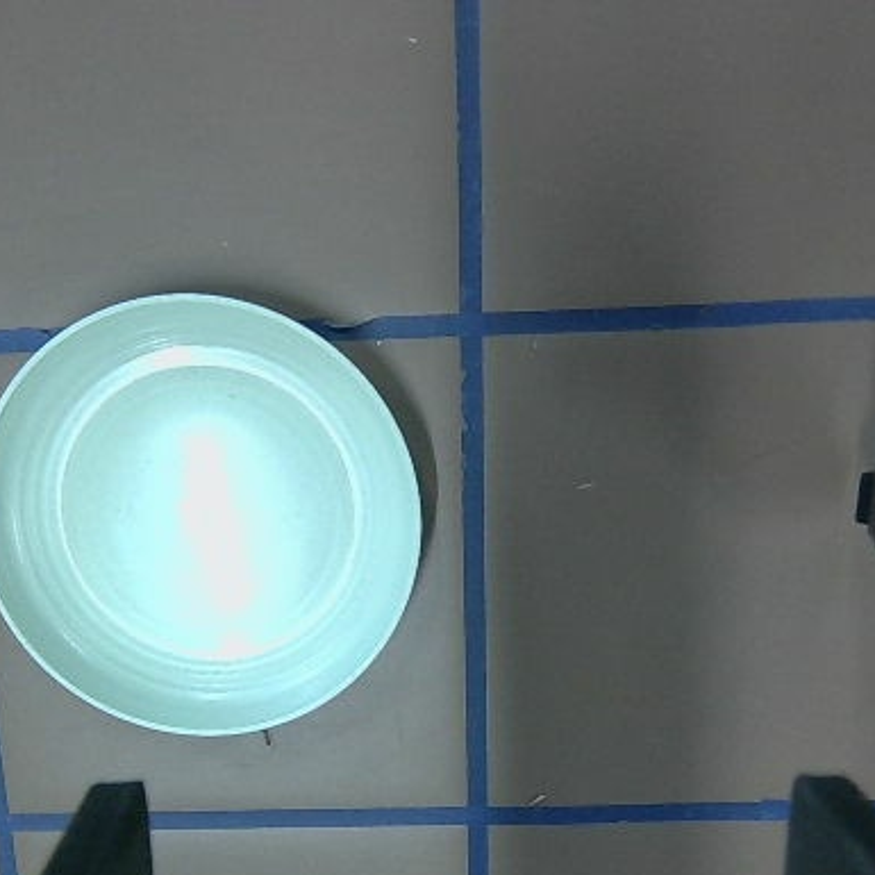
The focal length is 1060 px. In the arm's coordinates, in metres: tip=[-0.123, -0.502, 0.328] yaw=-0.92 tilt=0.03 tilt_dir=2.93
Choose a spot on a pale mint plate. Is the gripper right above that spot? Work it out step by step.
Pale mint plate: pixel (198, 487)
Where the gripper would land: (449, 465)
Offset right in the image ≈ -0.112 m
Offset up in the image ≈ -0.007 m
Image right, in the arm's axes = (cos(yaw), sin(yaw)) = (cos(-0.92), sin(-0.92)) = (0.606, -0.796)
Image up, in the arm's axes = (-sin(yaw), cos(yaw)) = (0.796, 0.606)
Move = offset right × image right + offset up × image up = -0.112 × (0.606, -0.796) + (-0.007) × (0.796, 0.606) = (-0.073, 0.085) m
New position = tip + move = (-0.123, -0.502) + (-0.073, 0.085) = (-0.196, -0.417) m
Distance to move = √((-0.073)² + 0.085²) = 0.112 m
Lined up (within 0.02 m)? 0.112 ≥ 0.02, so no
